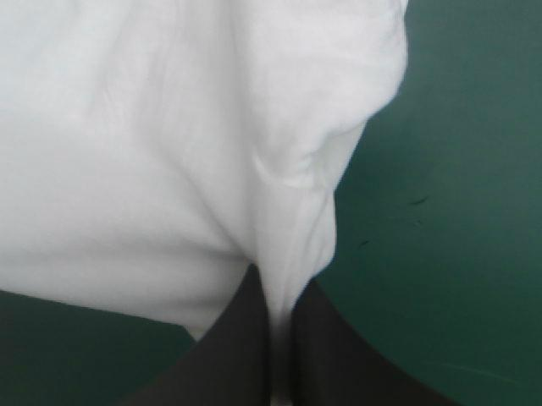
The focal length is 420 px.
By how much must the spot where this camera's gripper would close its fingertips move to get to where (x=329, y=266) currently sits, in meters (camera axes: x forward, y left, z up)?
(0.084, -0.028, -0.009)

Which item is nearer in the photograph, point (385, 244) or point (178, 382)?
point (178, 382)

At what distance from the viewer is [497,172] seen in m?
0.184

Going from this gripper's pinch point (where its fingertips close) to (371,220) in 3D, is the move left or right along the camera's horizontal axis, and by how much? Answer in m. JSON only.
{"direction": "right", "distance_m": 0.046}

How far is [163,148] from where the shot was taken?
0.555 ft

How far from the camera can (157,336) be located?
0.229 meters

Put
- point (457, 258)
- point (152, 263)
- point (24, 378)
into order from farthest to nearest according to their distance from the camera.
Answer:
point (24, 378) > point (457, 258) > point (152, 263)

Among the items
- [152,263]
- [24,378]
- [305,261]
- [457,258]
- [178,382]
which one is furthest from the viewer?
[24,378]

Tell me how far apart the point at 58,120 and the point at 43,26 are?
0.043 m

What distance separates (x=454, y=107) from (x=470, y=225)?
55mm

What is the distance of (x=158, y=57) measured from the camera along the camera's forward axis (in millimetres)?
179

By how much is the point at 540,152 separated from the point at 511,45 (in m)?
0.047

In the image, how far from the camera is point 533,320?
0.200 metres

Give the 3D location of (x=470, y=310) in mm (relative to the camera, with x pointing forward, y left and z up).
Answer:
(203, -96, -61)

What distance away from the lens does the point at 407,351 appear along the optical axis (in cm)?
21.3

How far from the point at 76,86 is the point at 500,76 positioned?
6.91 inches

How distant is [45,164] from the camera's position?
16.7 cm

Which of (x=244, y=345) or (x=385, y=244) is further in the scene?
(x=385, y=244)

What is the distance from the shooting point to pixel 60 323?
0.767 feet

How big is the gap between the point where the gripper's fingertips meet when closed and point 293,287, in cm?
2.2

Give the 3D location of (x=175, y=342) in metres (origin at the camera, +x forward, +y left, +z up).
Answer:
(0.229, 0.051, -0.087)

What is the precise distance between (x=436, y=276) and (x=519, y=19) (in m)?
0.116

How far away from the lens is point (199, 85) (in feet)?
0.566

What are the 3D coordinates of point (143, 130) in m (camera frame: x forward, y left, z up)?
(0.173, 0.052, 0.022)

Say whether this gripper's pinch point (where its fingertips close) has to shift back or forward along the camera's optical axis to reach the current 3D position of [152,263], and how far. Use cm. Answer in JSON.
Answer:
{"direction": "forward", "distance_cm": 3.5}

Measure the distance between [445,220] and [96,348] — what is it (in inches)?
7.75
